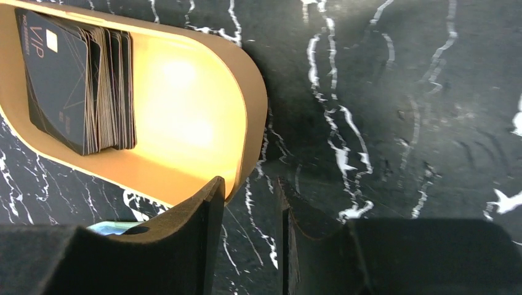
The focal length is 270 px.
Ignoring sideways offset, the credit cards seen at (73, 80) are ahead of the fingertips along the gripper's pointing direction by 5.4 centimeters.
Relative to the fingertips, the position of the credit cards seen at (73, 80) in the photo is higher.
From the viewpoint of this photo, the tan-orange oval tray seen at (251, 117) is 13.5 centimeters away.
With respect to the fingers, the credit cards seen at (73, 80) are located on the left.
